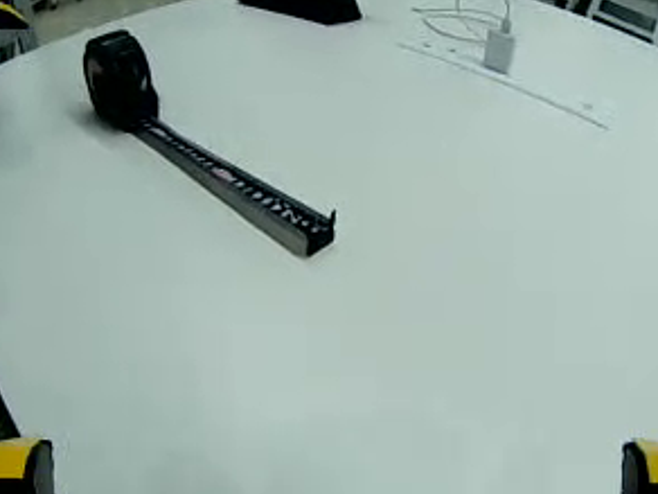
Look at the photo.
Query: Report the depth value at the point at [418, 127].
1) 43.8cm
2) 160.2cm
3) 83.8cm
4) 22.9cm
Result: 1
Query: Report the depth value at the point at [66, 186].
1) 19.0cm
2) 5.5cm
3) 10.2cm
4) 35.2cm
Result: 4
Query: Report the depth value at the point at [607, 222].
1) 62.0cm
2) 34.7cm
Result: 2
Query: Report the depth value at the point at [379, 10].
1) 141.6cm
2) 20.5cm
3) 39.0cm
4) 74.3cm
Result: 4
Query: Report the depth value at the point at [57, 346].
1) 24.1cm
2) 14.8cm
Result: 1
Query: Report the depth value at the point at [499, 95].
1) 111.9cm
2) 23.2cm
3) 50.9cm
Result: 3
